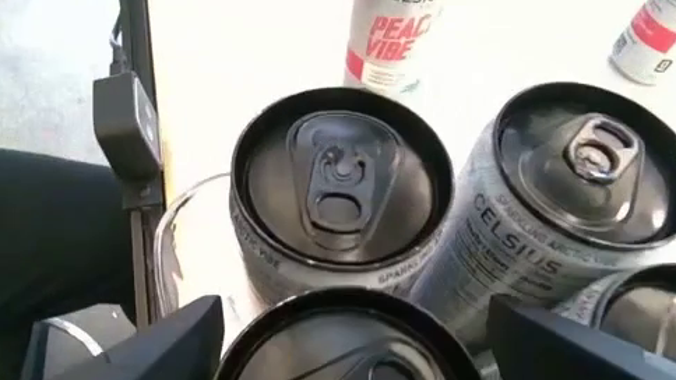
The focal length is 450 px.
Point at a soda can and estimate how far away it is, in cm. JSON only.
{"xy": [398, 9], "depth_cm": 25.2}
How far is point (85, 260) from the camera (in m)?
0.40
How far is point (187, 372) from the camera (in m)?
0.08
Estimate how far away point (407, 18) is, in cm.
25.6
